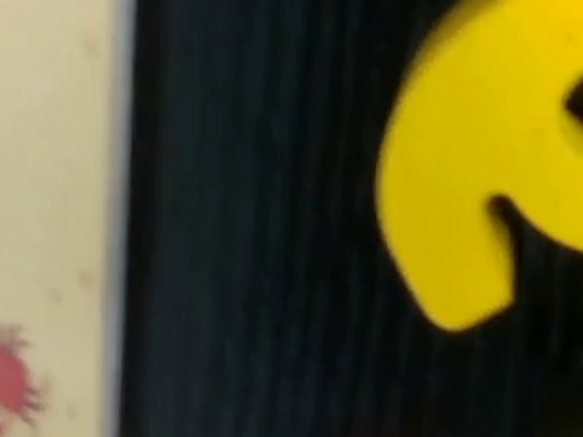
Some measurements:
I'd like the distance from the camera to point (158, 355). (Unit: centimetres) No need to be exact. 12 centimeters
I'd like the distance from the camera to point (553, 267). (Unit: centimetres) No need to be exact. 11 centimeters
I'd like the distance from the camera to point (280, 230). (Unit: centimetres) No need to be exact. 11 centimeters
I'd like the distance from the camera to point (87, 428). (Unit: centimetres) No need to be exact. 12 centimeters
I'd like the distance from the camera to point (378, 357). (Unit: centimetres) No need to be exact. 11 centimeters
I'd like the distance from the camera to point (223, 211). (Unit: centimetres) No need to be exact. 11 centimeters
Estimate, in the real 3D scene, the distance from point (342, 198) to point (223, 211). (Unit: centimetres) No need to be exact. 1 centimeter
